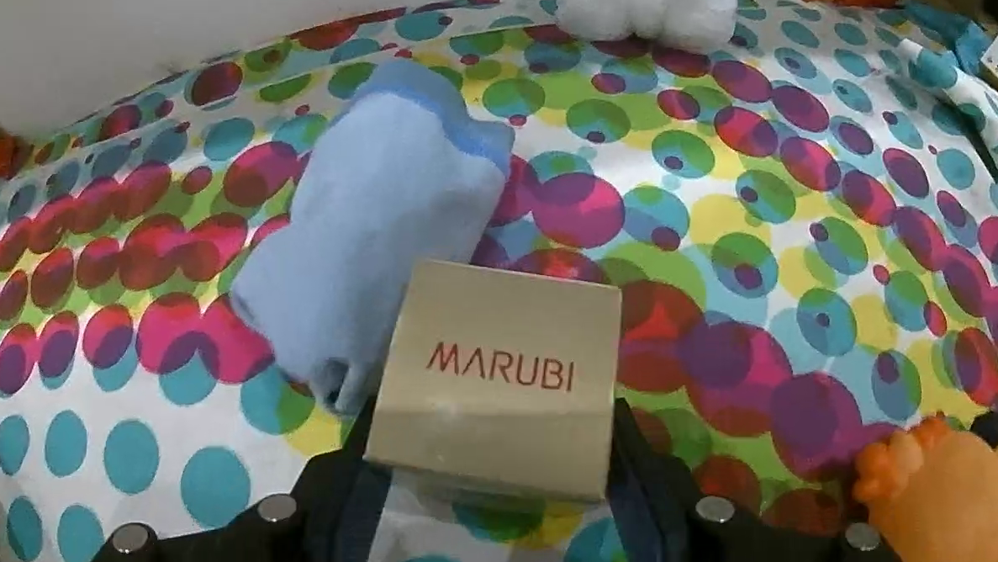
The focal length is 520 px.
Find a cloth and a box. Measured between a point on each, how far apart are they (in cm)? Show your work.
Cloth: pixel (403, 181), depth ≈ 12.1 cm
Box: pixel (496, 389), depth ≈ 9.2 cm
Gap in the image plane ≈ 4.8 cm
Depth gap = 12.1 - 9.2 = 2.9 cm
Total distance = √(gap in the image plane² + depth gap²) = √(4.8² + 2.9²) = 5.6 cm
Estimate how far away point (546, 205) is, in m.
0.167
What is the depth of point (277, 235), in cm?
12.2
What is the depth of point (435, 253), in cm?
12.6
